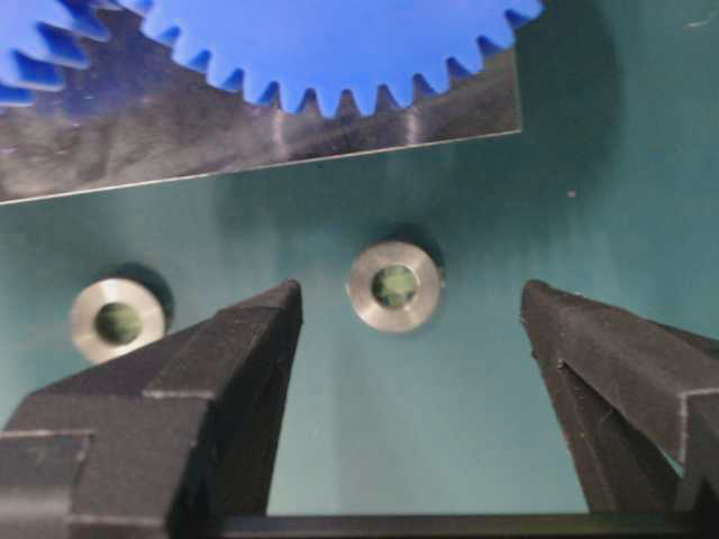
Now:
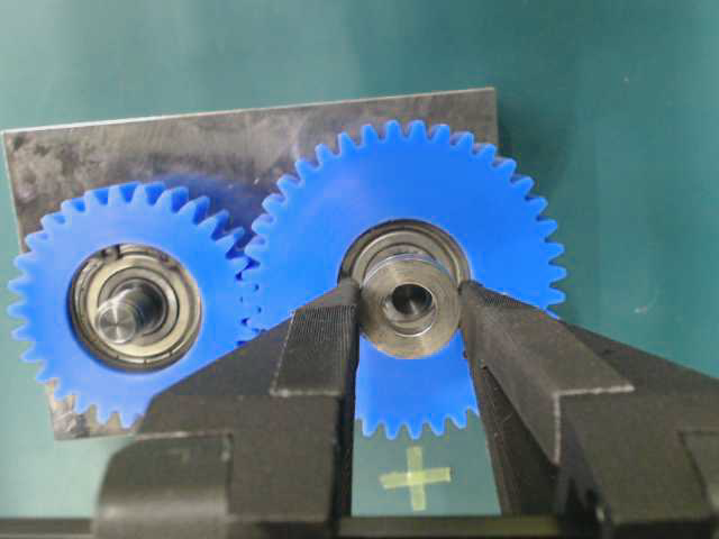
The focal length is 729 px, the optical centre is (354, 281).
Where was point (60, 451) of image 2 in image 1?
out of view
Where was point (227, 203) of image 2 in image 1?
out of view
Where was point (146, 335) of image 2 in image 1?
out of view
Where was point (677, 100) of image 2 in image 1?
out of view
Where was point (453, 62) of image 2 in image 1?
out of view
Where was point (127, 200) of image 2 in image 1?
out of view
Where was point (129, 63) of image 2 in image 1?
out of view
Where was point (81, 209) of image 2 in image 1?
out of view
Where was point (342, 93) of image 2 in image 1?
out of view
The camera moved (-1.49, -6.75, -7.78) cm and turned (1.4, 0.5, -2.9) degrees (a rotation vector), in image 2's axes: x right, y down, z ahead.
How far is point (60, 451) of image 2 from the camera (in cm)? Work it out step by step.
Same point in image 1: out of view, so can't triangulate
Depth by eye ≈ 26.7 cm
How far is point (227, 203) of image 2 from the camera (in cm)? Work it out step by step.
Same point in image 1: out of view, so can't triangulate
Depth by eye ≈ 21.7 cm
